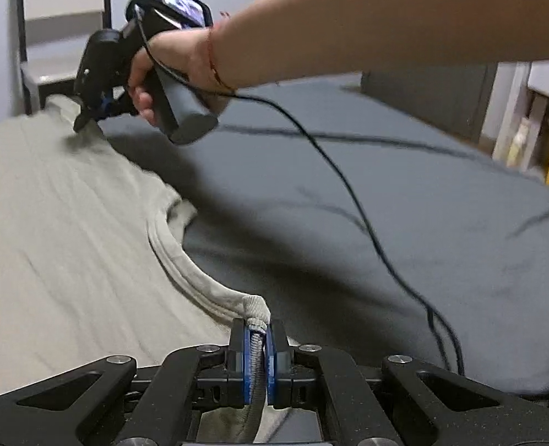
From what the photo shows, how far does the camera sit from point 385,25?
195 mm

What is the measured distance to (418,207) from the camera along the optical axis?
17.39 inches

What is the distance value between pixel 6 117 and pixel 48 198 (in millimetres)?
1371

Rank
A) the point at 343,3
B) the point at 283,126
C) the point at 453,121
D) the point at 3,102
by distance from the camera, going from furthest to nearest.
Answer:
the point at 453,121 → the point at 3,102 → the point at 283,126 → the point at 343,3

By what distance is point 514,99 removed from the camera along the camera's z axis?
1.61 m

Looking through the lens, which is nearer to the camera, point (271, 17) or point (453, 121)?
point (271, 17)

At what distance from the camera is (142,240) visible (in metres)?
0.30

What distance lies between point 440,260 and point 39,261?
1.100ft

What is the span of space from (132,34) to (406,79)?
2.36m

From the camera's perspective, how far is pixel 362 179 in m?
0.48

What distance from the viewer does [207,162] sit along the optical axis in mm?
469

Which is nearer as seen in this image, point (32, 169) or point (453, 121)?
point (32, 169)

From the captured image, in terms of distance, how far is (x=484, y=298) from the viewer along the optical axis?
32.0cm

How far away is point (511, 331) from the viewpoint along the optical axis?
286 mm

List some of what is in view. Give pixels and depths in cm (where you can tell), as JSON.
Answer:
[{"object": "grey bed", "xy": [396, 202], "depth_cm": 44.5}, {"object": "beige T-shirt", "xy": [49, 235], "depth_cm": 29.3}, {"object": "black cable", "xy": [368, 224]}]

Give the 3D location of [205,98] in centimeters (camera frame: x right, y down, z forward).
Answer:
(-5.3, -9.6, 31.1)

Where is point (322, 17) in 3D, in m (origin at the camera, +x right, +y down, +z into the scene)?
(0.028, -0.115, 0.213)

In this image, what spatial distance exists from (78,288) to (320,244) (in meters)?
0.20
